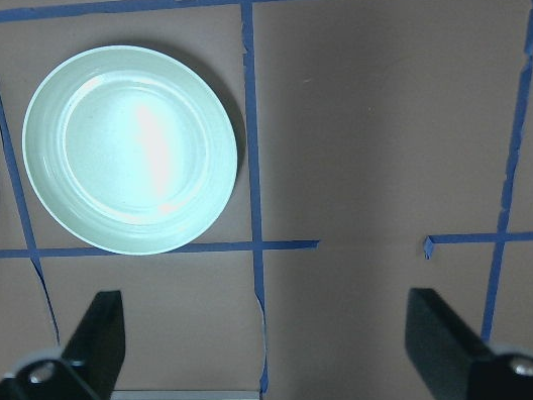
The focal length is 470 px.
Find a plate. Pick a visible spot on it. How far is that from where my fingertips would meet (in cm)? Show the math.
Where the fingertips would meet: at (263, 300), depth ≈ 15.9 cm
Plate: at (128, 140), depth ≈ 44.1 cm
Ahead = object depth − fingertip depth = 44.1 − 15.9 = 28.2 cm
Right of the fingertips ≈ -10.6 cm
Down from the fingertips ≈ -8.0 cm
Distance = √(ahead² + right² + down²) = √(28.2² + (-10.6)² + (-8.0)²) = 31.2 cm
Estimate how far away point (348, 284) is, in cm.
49.0
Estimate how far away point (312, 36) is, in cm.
40.5
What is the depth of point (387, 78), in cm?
41.4
